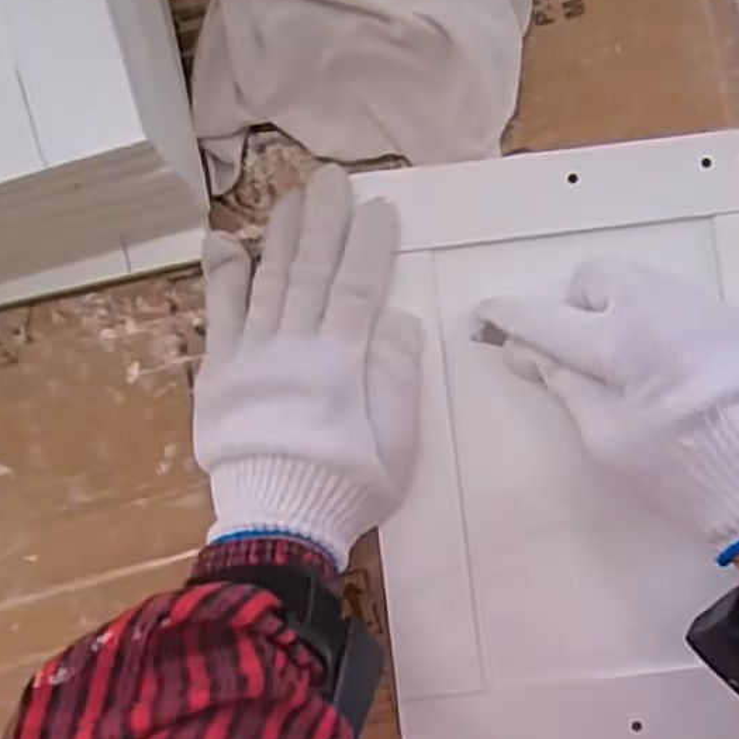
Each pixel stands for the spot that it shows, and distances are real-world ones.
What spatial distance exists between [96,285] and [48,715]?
0.207 meters

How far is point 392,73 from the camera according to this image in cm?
39.1

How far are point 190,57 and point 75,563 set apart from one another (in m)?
0.252

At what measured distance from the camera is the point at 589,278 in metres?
0.374

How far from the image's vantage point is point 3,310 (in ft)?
1.413

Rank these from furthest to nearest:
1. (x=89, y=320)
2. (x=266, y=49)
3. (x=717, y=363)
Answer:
(x=89, y=320)
(x=266, y=49)
(x=717, y=363)

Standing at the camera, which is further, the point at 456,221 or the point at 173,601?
the point at 456,221

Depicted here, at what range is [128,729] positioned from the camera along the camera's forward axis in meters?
0.276

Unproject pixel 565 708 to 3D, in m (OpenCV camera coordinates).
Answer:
(0.095, 0.162, 0.422)

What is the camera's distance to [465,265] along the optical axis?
1.349 ft

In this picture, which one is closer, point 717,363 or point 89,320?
point 717,363

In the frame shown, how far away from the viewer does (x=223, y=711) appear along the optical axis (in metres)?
0.290

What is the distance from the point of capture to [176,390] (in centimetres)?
42.8

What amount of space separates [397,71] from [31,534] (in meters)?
0.283

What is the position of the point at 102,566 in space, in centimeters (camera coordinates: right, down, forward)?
(-13.0, 9.5, 43.5)

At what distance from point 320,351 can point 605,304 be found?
0.416ft

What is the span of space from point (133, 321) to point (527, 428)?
0.199 metres

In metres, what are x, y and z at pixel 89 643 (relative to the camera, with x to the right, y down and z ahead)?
(-0.093, 0.091, 0.301)

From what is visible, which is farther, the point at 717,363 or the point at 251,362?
the point at 251,362

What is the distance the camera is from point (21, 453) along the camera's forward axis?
0.435m

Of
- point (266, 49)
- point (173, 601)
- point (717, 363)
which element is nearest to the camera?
point (173, 601)

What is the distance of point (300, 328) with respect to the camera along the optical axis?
391mm

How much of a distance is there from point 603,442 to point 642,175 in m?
0.133
